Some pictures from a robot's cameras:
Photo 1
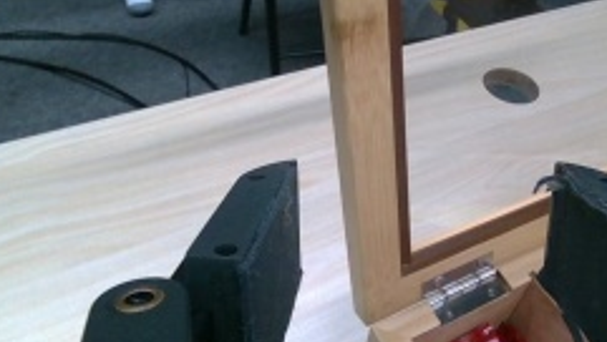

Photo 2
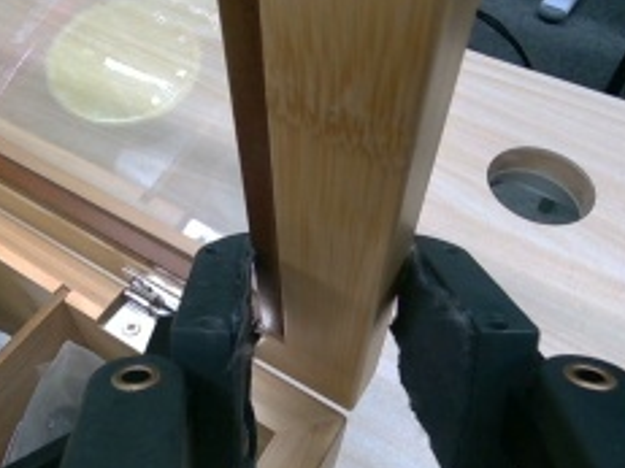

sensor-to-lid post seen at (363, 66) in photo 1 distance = 177 mm
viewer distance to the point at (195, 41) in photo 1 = 1568 mm
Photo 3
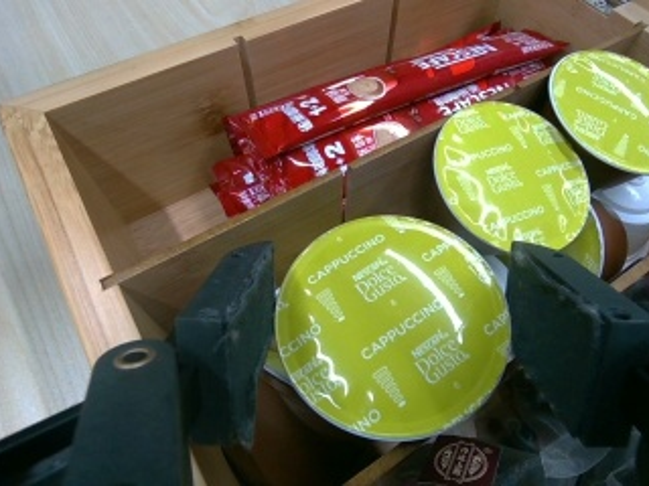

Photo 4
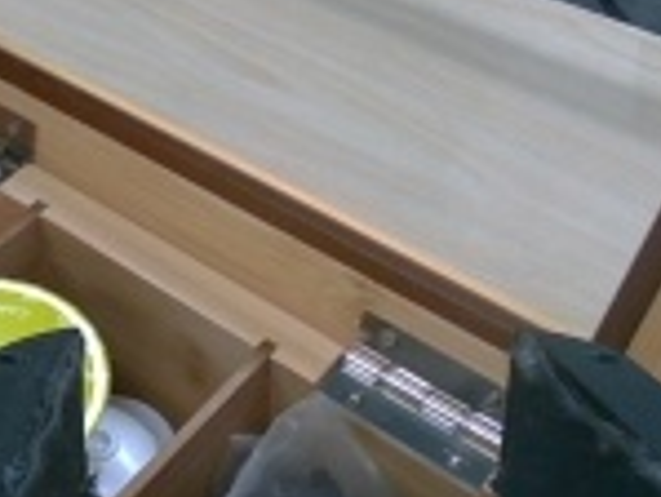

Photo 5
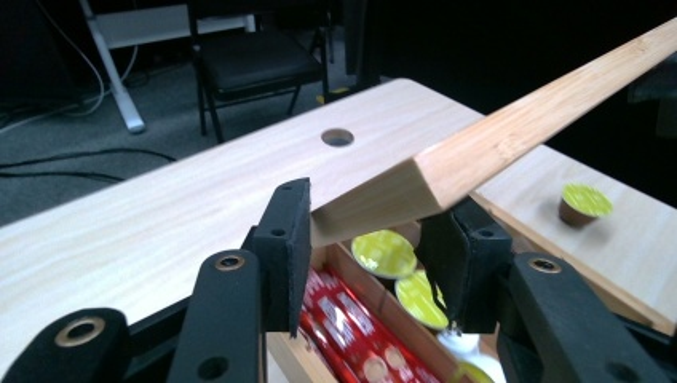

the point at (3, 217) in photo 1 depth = 349 mm
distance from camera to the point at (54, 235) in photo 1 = 340 mm
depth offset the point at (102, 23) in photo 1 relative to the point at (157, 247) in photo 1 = 1265 mm
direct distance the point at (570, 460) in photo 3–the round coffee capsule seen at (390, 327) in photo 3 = 68 mm
